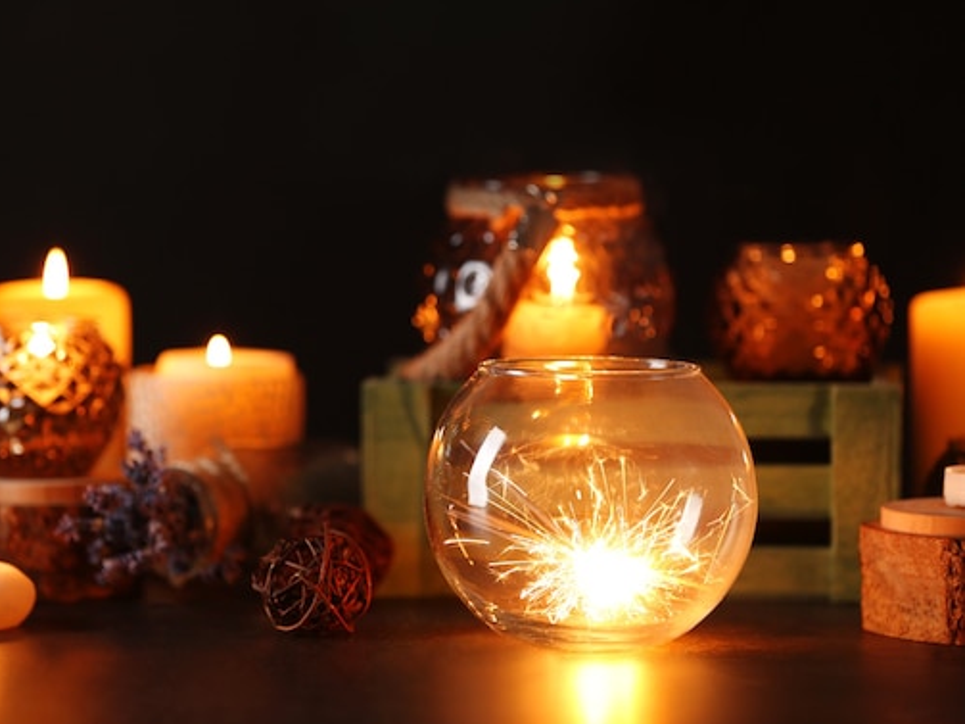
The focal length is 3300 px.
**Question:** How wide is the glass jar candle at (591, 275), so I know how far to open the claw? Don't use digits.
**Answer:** eleven centimetres

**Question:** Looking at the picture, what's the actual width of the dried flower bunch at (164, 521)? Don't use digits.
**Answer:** eight centimetres

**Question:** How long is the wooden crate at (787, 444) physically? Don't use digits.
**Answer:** twenty-three centimetres

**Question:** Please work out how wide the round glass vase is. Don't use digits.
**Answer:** thirteen centimetres

